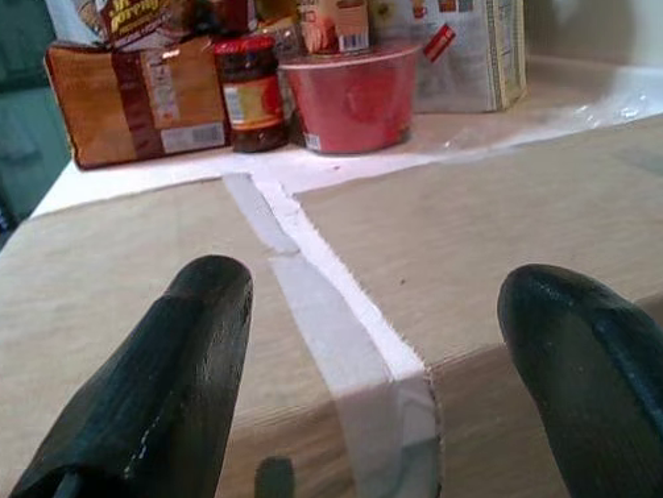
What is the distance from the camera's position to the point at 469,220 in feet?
1.063

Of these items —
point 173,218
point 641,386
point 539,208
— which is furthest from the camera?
point 173,218

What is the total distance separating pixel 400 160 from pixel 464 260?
0.666ft

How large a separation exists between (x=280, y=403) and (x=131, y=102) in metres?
0.454

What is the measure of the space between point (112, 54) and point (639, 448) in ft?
1.914

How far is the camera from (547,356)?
3.51 inches

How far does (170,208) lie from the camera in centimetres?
42.6

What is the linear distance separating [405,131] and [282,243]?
225 mm

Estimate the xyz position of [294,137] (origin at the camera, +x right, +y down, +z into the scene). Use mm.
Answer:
(-39, -118, 569)

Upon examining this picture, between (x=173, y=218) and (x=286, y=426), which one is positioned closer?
(x=286, y=426)

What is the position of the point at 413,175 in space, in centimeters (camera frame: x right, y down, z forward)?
(6.4, -5.7, 41.7)

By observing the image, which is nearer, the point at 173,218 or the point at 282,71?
the point at 173,218

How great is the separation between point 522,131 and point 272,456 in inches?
15.75

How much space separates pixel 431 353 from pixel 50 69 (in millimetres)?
508

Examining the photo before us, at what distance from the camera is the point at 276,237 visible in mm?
346

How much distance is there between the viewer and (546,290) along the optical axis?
0.090 meters

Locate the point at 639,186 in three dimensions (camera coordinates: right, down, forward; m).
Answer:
(0.196, -0.040, 0.335)

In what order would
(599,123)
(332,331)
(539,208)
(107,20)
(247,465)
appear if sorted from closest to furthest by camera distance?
(247,465), (332,331), (539,208), (599,123), (107,20)

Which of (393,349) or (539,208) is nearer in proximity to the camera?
(393,349)

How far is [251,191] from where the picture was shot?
0.439 m

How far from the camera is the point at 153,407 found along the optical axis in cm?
6.2

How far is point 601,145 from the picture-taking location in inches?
16.48

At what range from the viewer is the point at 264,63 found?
0.529 meters
